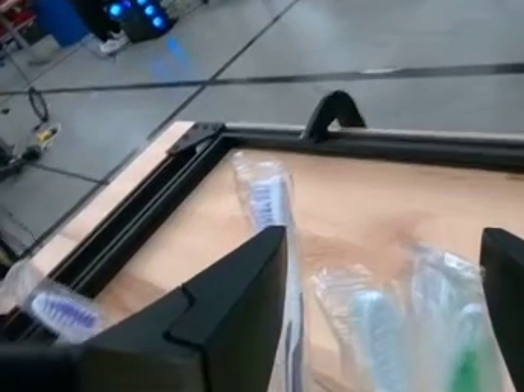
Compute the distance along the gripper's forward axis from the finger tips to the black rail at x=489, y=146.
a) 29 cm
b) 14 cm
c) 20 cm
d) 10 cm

a) 29 cm

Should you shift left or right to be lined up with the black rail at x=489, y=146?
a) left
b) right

b) right

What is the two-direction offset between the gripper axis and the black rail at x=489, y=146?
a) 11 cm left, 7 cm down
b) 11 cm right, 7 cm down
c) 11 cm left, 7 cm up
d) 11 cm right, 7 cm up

b) 11 cm right, 7 cm down

